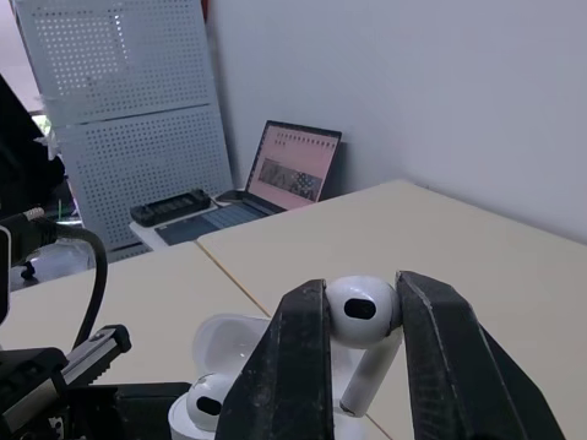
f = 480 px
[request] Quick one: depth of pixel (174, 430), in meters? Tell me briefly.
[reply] The depth at pixel (174, 430) is 0.104 m.
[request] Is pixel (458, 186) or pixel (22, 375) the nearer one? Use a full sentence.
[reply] Looking at pixel (458, 186) and pixel (22, 375), the camera sits closer to pixel (22, 375).
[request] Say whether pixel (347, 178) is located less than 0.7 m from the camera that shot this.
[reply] No
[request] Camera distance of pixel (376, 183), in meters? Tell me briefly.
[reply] The z-distance from the camera to pixel (376, 183) is 0.997 m.
